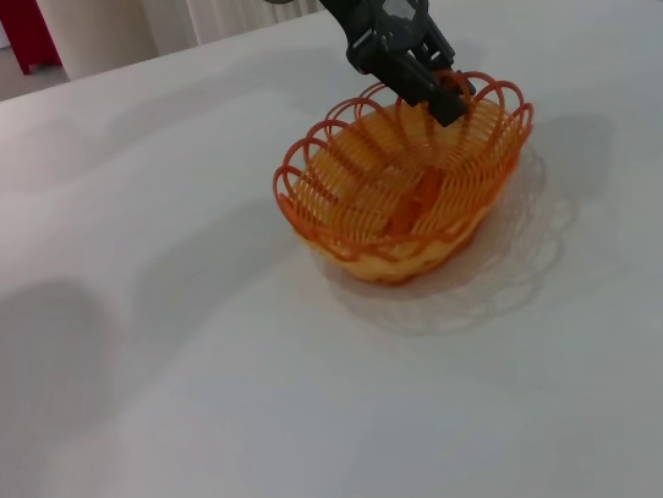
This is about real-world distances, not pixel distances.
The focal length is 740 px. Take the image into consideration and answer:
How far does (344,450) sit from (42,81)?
8.226 feet

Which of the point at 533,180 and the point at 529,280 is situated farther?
the point at 533,180

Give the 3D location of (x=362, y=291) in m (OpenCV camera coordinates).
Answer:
(0.016, 0.022, 0.375)

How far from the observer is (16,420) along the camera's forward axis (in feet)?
1.145

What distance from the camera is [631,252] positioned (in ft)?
1.173

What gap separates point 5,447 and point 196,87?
39.3cm

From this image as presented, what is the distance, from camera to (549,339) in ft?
1.054

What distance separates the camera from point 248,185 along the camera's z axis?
0.489 m

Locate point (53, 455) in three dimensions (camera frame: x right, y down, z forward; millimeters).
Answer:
(-119, 89, 326)

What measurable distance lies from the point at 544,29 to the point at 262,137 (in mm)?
255

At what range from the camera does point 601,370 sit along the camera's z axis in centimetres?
30.2

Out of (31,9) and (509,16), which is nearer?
(509,16)

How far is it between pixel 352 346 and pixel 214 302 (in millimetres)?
88

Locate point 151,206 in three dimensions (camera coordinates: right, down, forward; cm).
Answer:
(-11.8, -2.8, 49.2)

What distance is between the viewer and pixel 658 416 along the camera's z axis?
0.911 ft

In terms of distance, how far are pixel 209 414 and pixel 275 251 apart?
0.119 m

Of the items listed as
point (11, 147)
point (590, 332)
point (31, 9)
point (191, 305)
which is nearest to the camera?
point (590, 332)

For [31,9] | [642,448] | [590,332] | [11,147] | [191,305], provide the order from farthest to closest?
[31,9], [11,147], [191,305], [590,332], [642,448]

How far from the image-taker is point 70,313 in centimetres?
40.9

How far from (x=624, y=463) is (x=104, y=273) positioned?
29.8 cm

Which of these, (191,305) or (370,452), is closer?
(370,452)

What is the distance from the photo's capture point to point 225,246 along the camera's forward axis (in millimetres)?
434

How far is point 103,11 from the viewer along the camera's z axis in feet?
5.940
